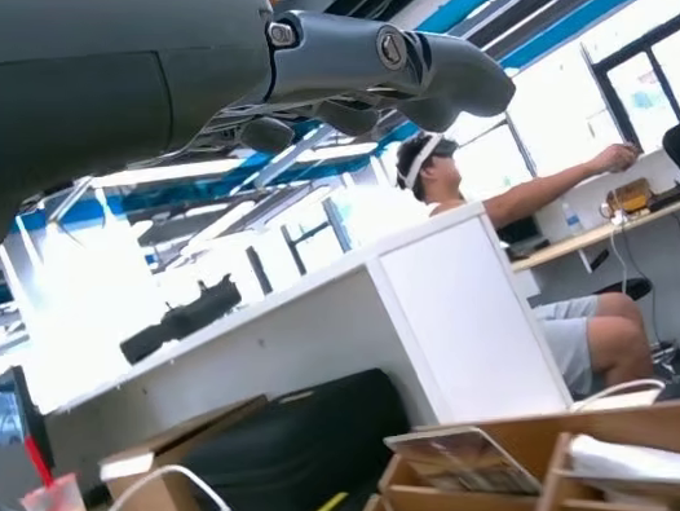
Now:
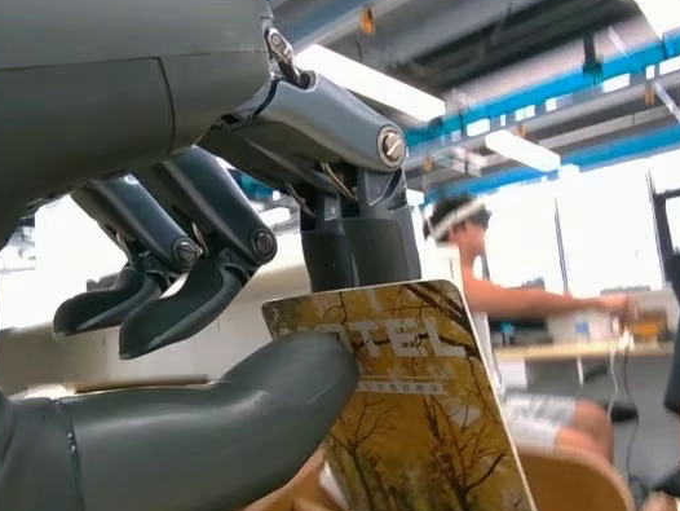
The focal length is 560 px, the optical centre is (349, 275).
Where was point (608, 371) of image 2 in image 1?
[611, 253]
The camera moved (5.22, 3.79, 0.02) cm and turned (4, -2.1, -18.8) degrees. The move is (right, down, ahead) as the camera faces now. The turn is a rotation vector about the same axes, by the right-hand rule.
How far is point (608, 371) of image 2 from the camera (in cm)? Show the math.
In image 1: (611, 253)
Lens distortion: small
Without the rotation = (611, 253) rotated by (-4, 2.1, 18.8) degrees = (624, 382)
Parallax in x = 624 - 608 = 16 px
Pixels from centre = 624 - 349 = 275 px
Depth = (focal length × move right - pixels from centre × move ahead) / parallax = (560 × 5.22 - 275 × 0.02) / 16 = (2923.2 - 5.5) / 16 = 2917.7 / 16 = 182.4 cm
